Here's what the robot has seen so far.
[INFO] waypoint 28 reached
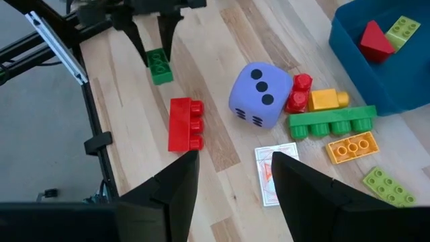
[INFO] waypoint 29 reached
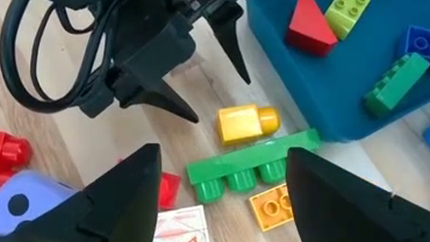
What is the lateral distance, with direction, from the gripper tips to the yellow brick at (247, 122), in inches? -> Right 1.8 inches
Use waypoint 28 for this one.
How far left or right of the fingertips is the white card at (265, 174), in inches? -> Right 2.7 inches
